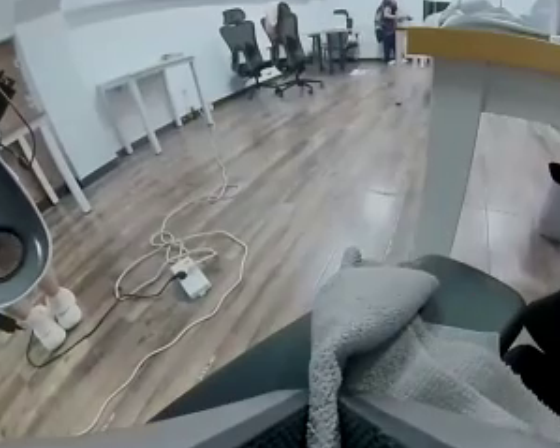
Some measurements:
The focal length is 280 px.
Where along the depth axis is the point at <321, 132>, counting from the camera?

roughly 224.1 cm

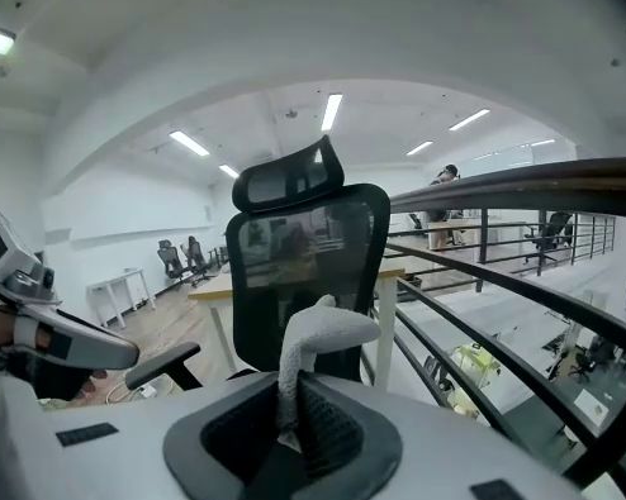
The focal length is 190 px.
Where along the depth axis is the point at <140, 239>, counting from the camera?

roughly 296.0 cm

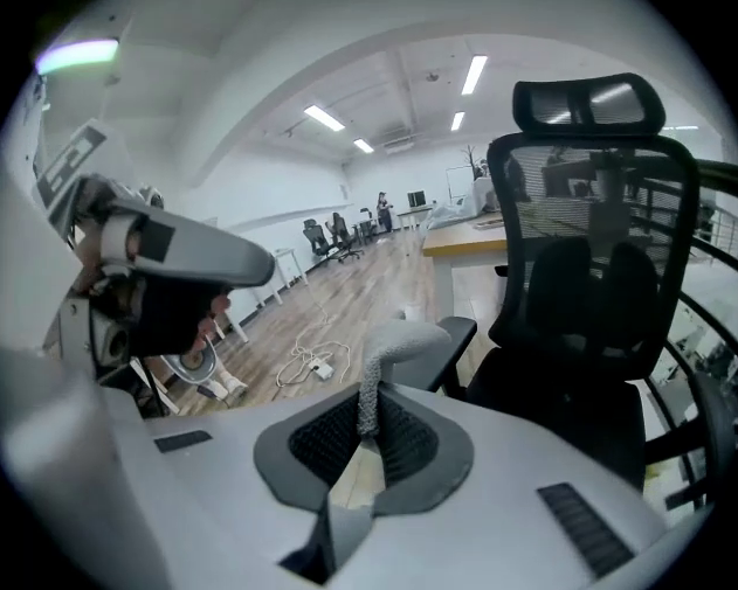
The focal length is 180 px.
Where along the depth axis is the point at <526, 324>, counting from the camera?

roughly 34.4 cm

